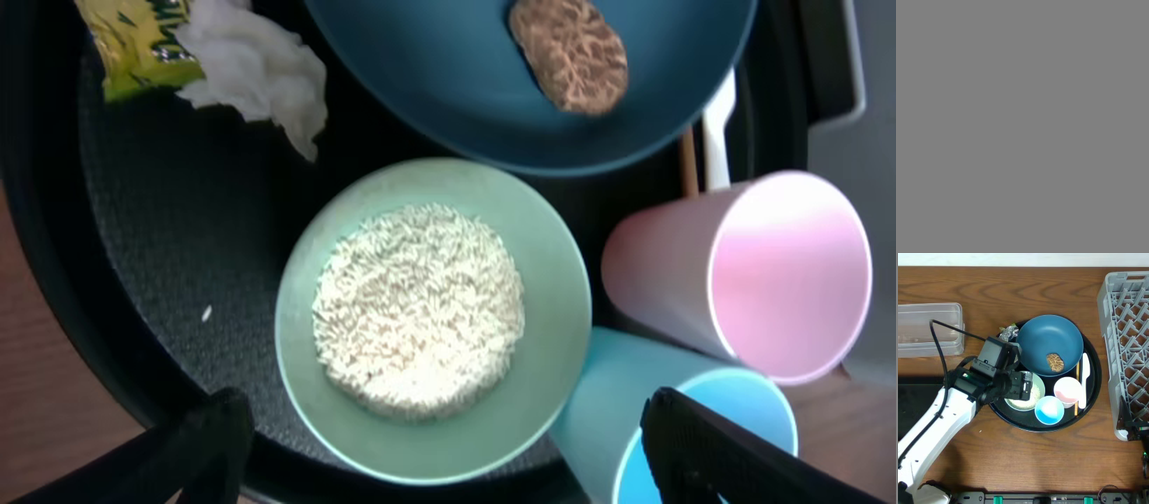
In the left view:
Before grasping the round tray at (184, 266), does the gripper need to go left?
Yes.
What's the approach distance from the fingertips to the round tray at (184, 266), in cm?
~9.0cm.
